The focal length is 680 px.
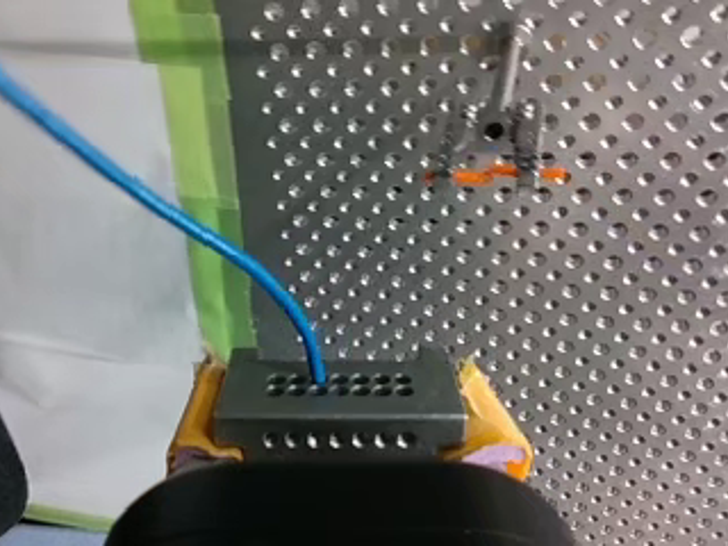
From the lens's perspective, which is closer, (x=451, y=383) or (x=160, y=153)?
(x=451, y=383)

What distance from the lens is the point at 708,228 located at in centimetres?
37.1

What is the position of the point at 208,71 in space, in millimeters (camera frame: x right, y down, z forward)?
(-87, -113, 384)

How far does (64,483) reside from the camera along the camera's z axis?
634 millimetres

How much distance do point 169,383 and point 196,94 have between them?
239 millimetres

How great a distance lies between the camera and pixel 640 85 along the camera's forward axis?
344 millimetres

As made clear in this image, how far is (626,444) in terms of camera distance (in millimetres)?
456

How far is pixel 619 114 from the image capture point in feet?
1.149

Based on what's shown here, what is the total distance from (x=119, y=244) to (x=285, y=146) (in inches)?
6.03

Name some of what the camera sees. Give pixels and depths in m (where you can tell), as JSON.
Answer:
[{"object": "silver table", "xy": [642, 342], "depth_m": 0.414}, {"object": "cable", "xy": [187, 228]}, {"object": "orange-marked clip", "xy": [490, 174], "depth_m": 0.376}]

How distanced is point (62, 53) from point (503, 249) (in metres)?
0.283

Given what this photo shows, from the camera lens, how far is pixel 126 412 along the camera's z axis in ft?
1.835

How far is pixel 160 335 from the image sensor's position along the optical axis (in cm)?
50.4

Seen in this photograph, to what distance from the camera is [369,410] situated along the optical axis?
0.111 m

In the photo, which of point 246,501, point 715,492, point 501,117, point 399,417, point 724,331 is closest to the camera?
point 246,501

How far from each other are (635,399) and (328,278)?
0.675 ft

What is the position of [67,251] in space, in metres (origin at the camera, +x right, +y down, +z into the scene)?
(-0.214, -0.016, 0.486)

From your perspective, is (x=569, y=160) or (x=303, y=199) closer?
(x=569, y=160)
